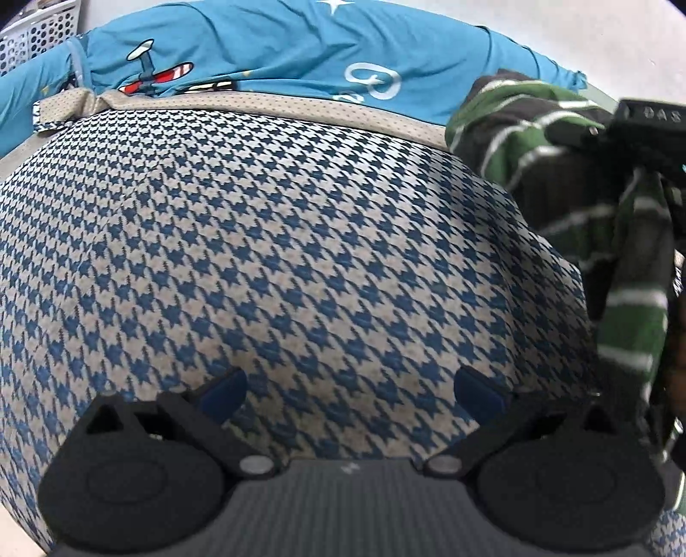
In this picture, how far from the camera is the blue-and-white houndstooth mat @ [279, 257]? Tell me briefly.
229 millimeters from the camera.
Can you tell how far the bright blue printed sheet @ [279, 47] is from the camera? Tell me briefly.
Close to 324 millimeters.
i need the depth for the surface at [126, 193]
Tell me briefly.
The camera is 248 millimeters from the surface at [126, 193].
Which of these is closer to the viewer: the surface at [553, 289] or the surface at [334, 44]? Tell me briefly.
The surface at [553, 289] is closer to the camera.
